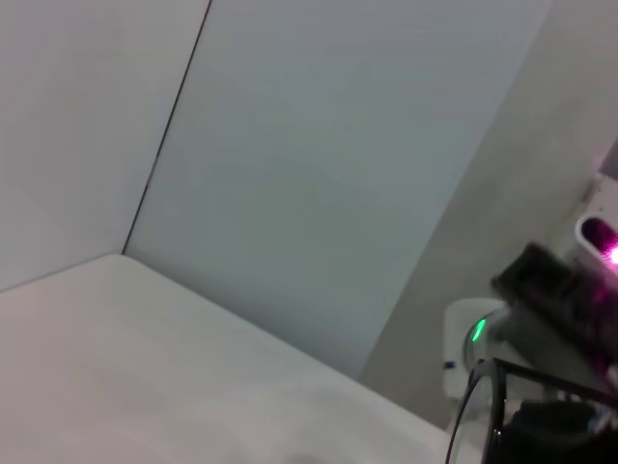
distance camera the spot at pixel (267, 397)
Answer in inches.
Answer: 26.2 inches
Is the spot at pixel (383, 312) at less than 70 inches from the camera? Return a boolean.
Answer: true
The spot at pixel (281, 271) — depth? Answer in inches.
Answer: 32.1 inches
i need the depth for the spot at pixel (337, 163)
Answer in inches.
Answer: 30.3 inches
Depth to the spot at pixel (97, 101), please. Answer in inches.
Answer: 24.8 inches
